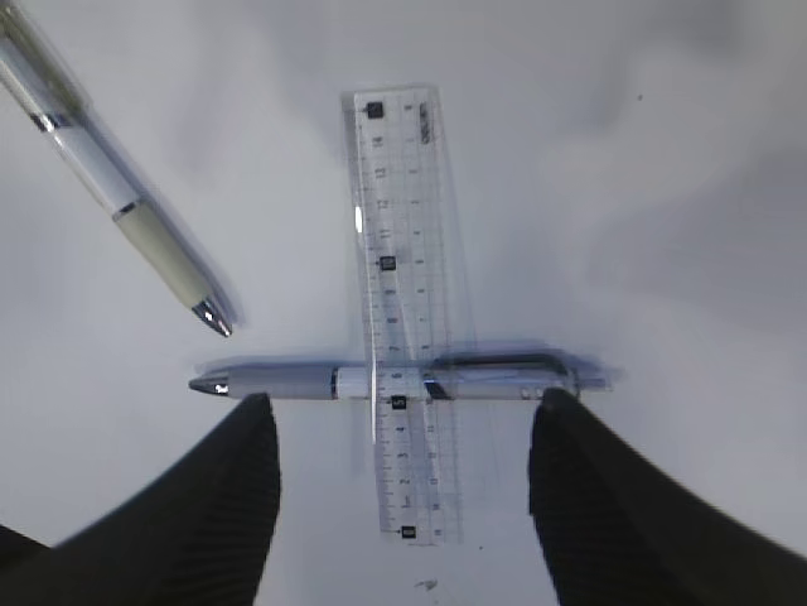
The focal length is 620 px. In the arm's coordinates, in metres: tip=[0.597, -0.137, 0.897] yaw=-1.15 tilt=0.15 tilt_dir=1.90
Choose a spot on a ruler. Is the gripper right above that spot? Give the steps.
Ruler: pixel (394, 125)
Spot straight below the gripper: (435, 242)
Error right in the image ≈ -0.015 m
Error up in the image ≈ 0.037 m
Image right, in the arm's axes = (cos(yaw), sin(yaw)) = (cos(-1.15), sin(-1.15)) = (0.408, -0.913)
Image up, in the arm's axes = (-sin(yaw), cos(yaw)) = (0.913, 0.408)
Move = error right × image right + error up × image up = -0.015 × (0.408, -0.913) + 0.037 × (0.913, 0.408) = (0.028, 0.029) m
Target = tip + move = (0.597, -0.137) + (0.028, 0.029) = (0.625, -0.108) m
Length of the move = √(0.028² + 0.029²) = 0.040 m
Lined up (within 0.02 m)? 0.040 ≥ 0.02, so no
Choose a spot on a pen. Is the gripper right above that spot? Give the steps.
Pen: pixel (32, 76)
Spot straight below the gripper: (435, 242)
Error right in the image ≈ -0.132 m
Error up in the image ≈ 0.050 m
Image right, in the arm's axes = (cos(yaw), sin(yaw)) = (cos(-1.15), sin(-1.15)) = (0.408, -0.913)
Image up, in the arm's axes = (-sin(yaw), cos(yaw)) = (0.913, 0.408)
Move = error right × image right + error up × image up = -0.132 × (0.408, -0.913) + 0.050 × (0.913, 0.408) = (-0.008, 0.141) m
Target = tip + move = (0.597, -0.137) + (-0.008, 0.141) = (0.589, 0.004) m
Length of the move = √((-0.008)² + 0.141²) = 0.141 m
Lined up (within 0.02 m)? 0.141 ≥ 0.02, so no
